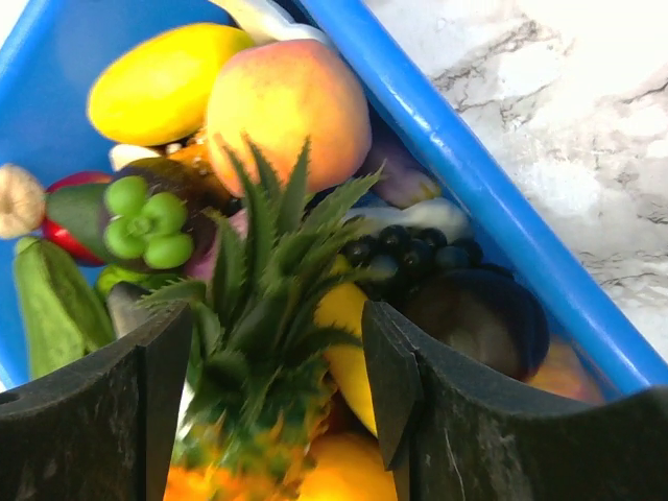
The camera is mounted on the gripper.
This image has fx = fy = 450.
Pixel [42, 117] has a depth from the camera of 27cm.
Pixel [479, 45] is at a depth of 28cm.
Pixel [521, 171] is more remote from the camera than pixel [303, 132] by 9cm.
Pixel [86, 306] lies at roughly 28cm from the camera.
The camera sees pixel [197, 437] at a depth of 16cm.
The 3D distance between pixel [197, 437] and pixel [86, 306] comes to 17cm.
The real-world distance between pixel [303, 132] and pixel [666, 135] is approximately 20cm.
